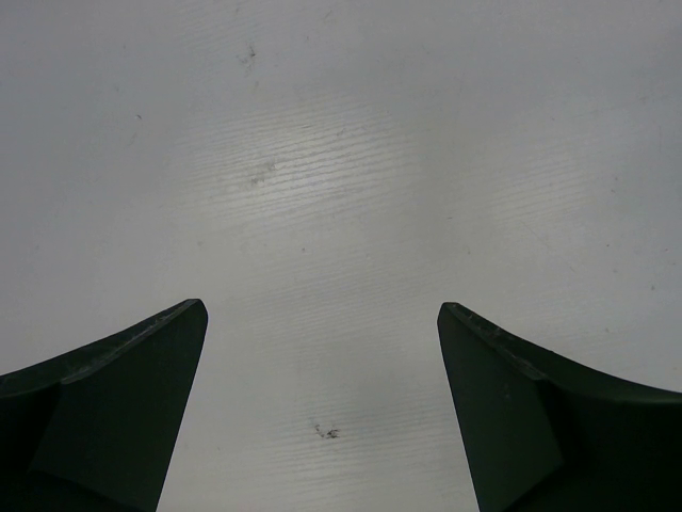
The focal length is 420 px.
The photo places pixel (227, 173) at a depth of 29.9 cm.
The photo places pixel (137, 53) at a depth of 30.7 cm.
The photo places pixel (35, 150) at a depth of 31.7 cm.
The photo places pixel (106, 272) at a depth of 31.1 cm.
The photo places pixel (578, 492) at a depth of 6.8 cm.
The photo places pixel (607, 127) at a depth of 26.9 cm.
